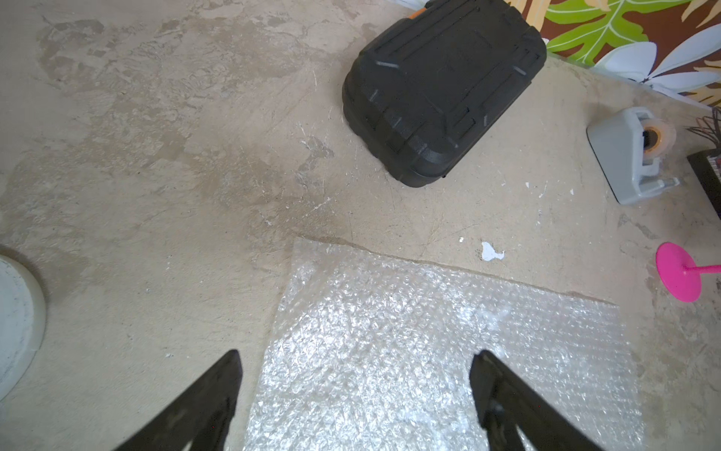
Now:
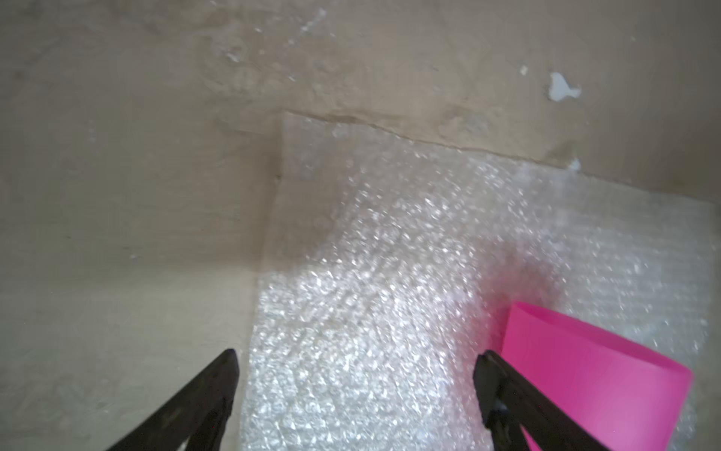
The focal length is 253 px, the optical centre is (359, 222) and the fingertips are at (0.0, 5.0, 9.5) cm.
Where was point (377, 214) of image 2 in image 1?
[354, 307]
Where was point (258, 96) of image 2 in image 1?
[280, 247]
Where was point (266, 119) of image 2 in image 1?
[281, 262]
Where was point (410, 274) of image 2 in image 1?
[379, 356]
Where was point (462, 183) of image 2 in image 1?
[415, 285]
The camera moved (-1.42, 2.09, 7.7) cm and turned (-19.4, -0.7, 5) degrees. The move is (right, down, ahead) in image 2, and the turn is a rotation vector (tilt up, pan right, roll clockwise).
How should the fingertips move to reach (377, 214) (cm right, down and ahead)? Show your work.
In image 1: (354, 307)
Lens distortion: small, but non-square pixels can throw off triangulation
Depth by eye ≈ 17.6 cm
Right of the camera = (x − centre x) × depth / focal length = (377 − 359) × 17.6 / 253 = 1.3 cm
Down from the camera = (y − centre y) × depth / focal length = (214 − 222) × 17.6 / 253 = -0.6 cm
From the fingertips = (right, down, depth) − fingertips = (1.3, -0.6, 17.6) − (0.0, 5.0, 9.5) = (1.3, -5.6, 8.1) cm
Between the fingers? no
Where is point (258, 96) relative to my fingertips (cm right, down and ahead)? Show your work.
In image 1: (280, 247)
Lens distortion: small, but non-square pixels can throw off triangulation
Depth by eye ≈ 15.9 cm
Right of the camera ≈ -6.3 cm
Down from the camera ≈ -7.4 cm
From the fingertips = (right, down, depth) − fingertips = (-6.3, -7.4, 15.9) − (0.0, 5.0, 9.5) = (-6.3, -12.4, 6.4) cm
Between the fingers? no
